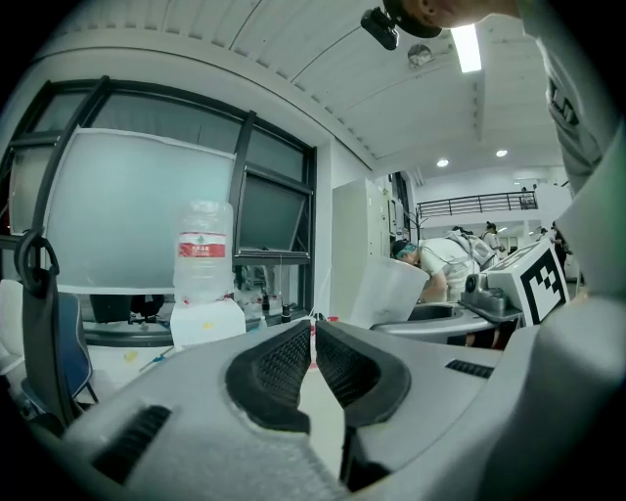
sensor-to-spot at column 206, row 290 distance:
0.5 m
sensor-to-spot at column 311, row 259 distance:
1.7 m
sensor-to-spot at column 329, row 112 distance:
1.5 m
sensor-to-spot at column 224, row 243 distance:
0.6 m
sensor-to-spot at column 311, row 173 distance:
1.8 m
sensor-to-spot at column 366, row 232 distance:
1.2 m
